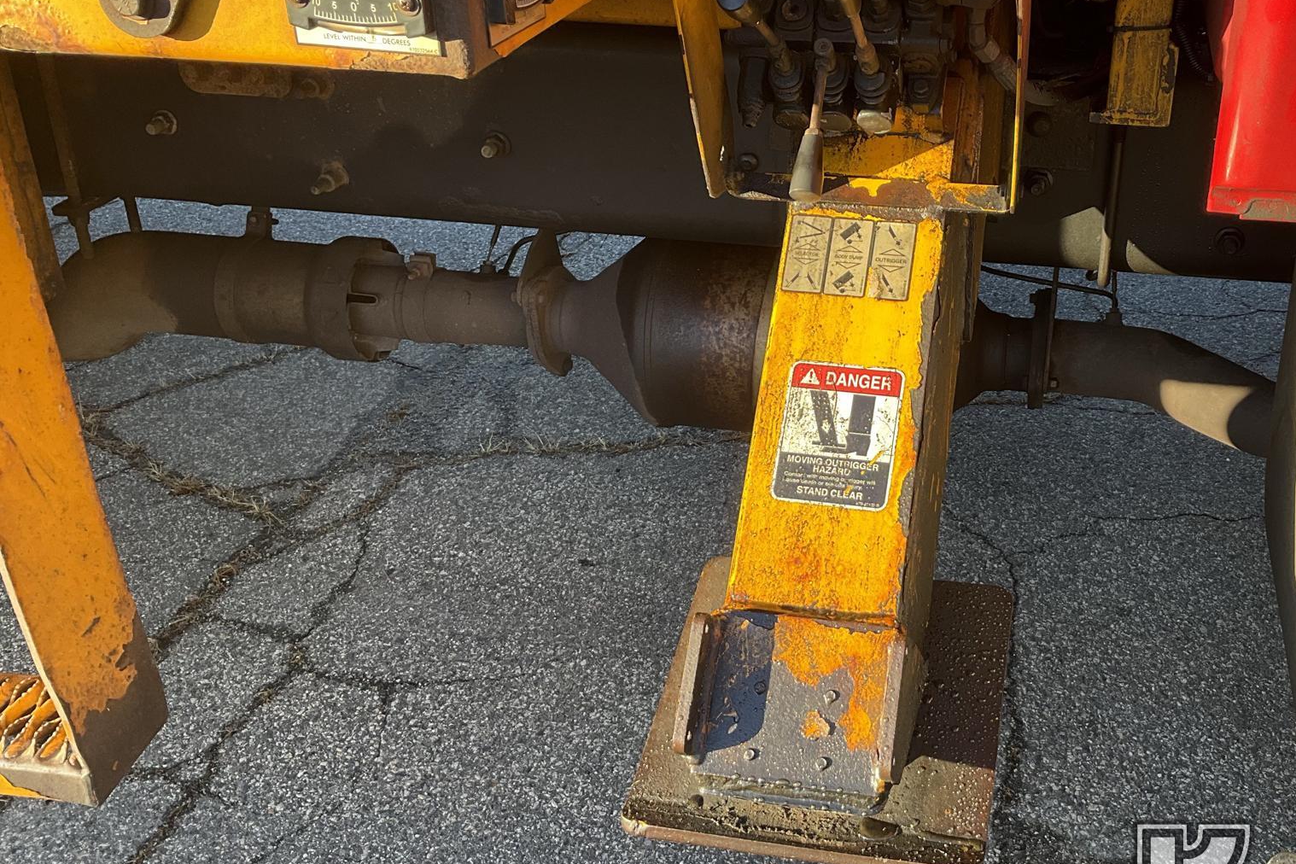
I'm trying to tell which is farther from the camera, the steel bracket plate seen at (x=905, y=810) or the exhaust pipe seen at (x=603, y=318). The farther one is the exhaust pipe.
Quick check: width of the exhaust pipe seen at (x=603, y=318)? Close to 0.15m.
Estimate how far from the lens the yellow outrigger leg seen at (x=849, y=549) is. Approximately 1.67m.
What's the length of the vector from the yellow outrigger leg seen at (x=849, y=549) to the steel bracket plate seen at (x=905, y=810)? They're about 0.26m apart.
